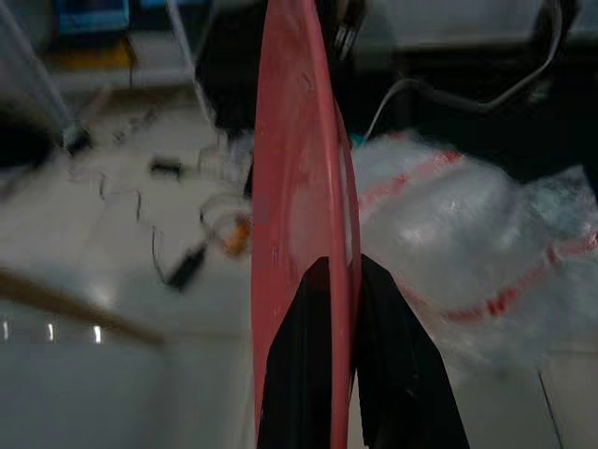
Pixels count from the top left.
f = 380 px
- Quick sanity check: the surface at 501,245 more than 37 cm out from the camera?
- Yes.
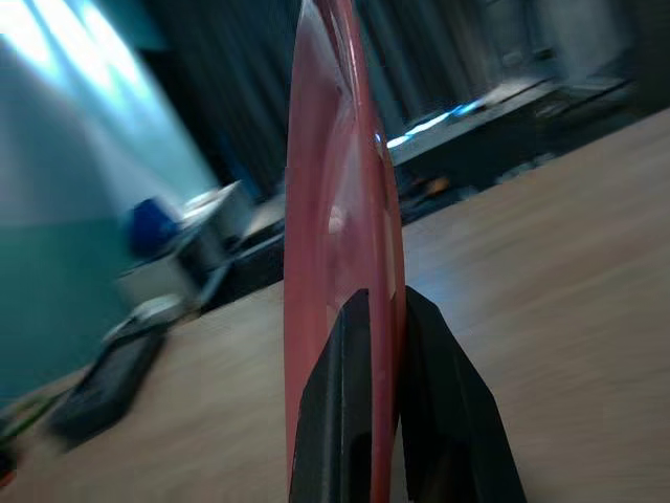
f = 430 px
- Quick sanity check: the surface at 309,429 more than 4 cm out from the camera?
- Yes.
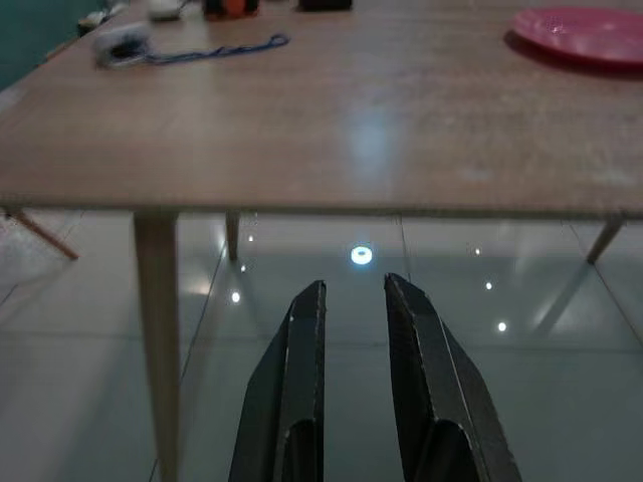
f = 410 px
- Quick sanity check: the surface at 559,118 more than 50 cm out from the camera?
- No.
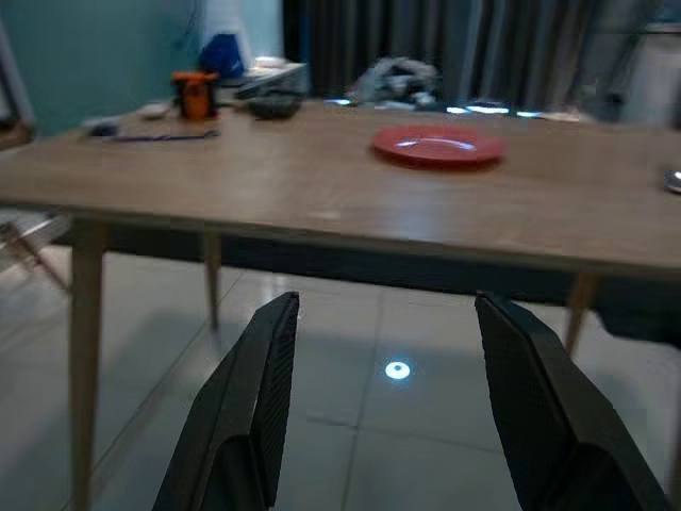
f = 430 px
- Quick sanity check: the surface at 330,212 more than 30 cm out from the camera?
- Yes.
